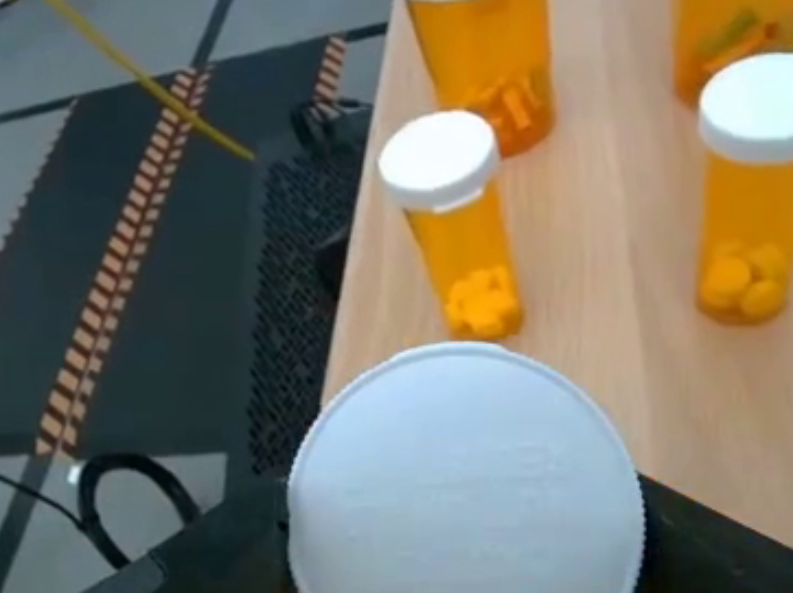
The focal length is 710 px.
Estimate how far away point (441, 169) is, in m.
0.15
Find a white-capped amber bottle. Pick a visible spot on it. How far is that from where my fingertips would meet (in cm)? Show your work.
Where the fingertips would meet: pixel (450, 510), depth ≈ 11.0 cm
White-capped amber bottle: pixel (776, 101), depth ≈ 13.7 cm
Ahead = object depth − fingertip depth = 13.7 − 11.0 = 2.7 cm
Right of the fingertips ≈ 6.6 cm
Down from the fingertips ≈ -7.4 cm
Total distance = √(ahead² + right² + down²) = √(2.7² + 6.6² + (-7.4)²) = 10.3 cm
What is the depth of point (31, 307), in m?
1.98
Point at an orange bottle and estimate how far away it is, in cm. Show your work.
Pixel: (478, 20)
Opposite edges: (430, 73), (548, 64)
Size in pixels = √((548 − 430)² + (73 − 64)²) = 118 px
Real size ≈ 3.7 cm
Distance from the camera = focal length × real size ÷ size in pixels = 710 × 3.7 ÷ 118 = 22.3 cm
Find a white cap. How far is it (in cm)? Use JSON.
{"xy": [463, 495], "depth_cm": 9.2}
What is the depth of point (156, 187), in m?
2.12
